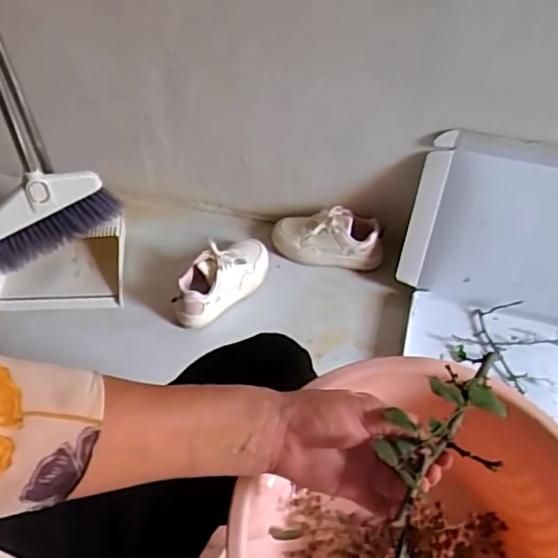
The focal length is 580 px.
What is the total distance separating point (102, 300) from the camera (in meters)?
1.230

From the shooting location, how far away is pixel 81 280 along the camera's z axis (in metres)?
1.281

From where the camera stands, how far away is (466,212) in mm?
1136

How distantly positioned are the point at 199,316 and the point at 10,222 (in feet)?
1.341

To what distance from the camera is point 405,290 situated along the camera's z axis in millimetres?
1248

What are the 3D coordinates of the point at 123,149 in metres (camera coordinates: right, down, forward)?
(-0.345, -0.287, 1.294)

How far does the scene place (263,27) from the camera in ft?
3.326

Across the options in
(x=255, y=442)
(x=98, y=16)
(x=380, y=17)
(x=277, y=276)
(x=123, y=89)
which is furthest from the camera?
(x=277, y=276)

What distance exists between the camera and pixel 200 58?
1080mm

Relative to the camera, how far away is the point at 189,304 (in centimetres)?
115.5

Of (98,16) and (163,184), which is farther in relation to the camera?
(163,184)

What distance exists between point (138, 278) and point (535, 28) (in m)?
0.936

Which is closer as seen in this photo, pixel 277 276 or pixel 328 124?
pixel 328 124

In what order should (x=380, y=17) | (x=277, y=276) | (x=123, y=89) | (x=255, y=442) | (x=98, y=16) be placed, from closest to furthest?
(x=255, y=442), (x=380, y=17), (x=98, y=16), (x=123, y=89), (x=277, y=276)

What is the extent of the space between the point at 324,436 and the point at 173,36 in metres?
0.882

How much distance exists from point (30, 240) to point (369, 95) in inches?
29.02

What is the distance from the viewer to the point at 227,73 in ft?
3.605

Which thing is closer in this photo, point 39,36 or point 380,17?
point 380,17

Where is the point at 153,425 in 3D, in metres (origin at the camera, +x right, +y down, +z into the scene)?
(-0.086, 0.101, 0.401)

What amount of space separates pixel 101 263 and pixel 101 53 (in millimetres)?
434

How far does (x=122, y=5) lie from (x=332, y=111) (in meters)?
0.421

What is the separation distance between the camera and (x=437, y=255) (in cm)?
118.7

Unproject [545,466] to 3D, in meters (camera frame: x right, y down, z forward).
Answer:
(0.253, 0.178, 0.553)
